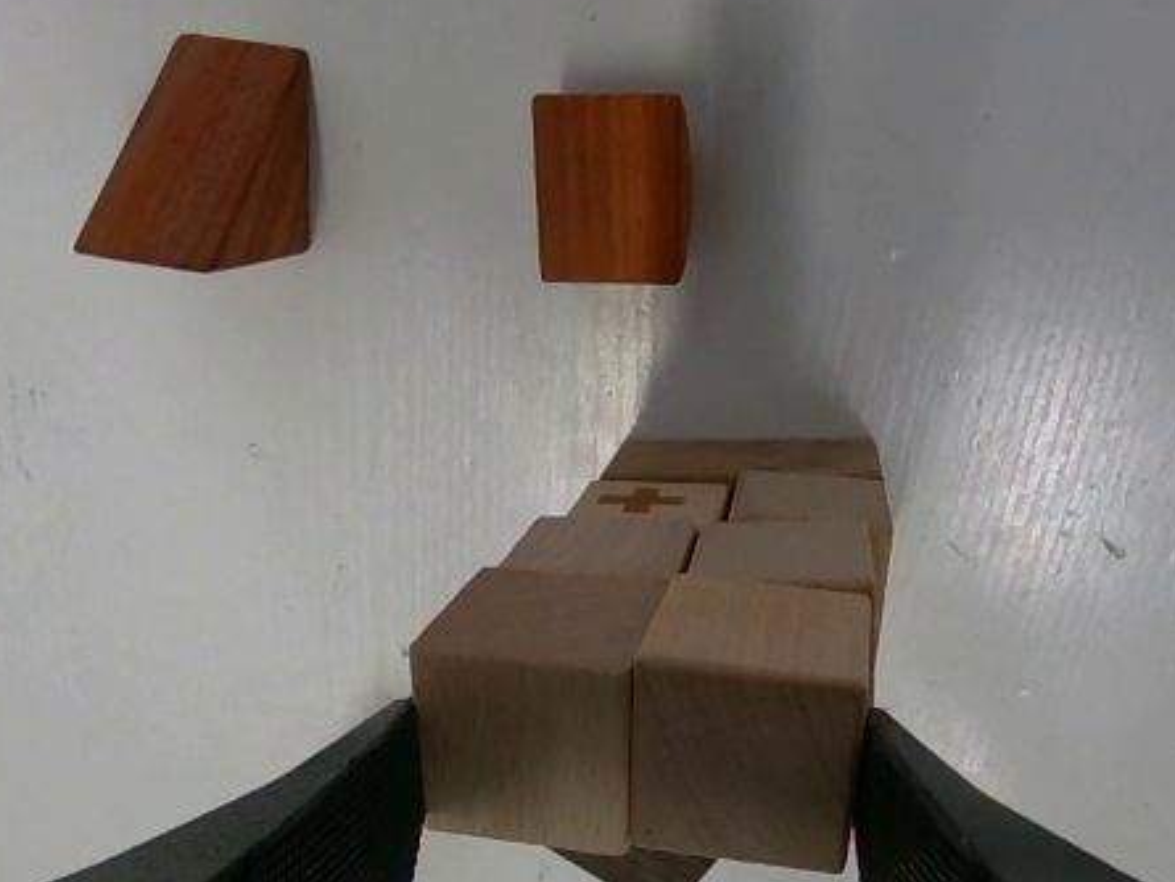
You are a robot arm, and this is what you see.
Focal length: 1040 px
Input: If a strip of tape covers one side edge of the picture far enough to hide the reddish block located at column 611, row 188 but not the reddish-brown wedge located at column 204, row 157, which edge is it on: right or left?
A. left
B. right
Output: B
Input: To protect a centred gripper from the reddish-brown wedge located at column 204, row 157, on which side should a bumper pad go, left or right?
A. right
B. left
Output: B
